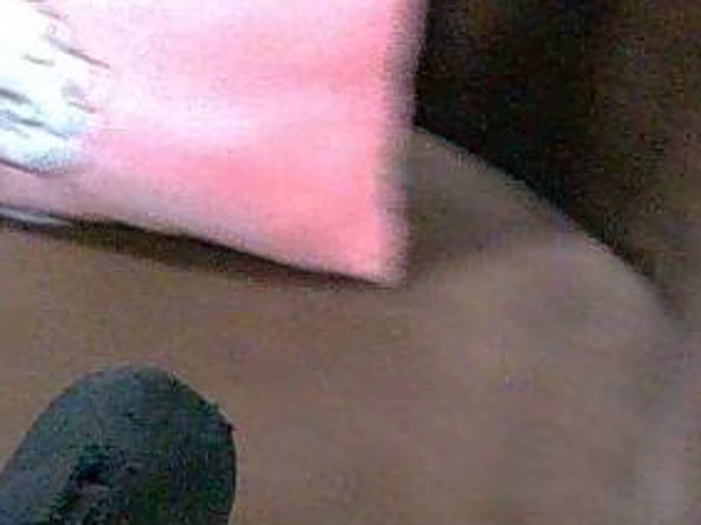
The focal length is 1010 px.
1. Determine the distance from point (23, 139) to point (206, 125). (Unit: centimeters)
It comes to 9 cm.
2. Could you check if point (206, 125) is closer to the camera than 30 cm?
No.
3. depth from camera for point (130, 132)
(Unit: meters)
Estimated at 0.51 m.
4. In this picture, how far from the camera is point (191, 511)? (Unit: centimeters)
Depth: 9 cm.
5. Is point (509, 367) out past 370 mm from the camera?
Yes.
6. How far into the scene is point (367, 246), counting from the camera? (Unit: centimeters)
Its depth is about 55 cm.
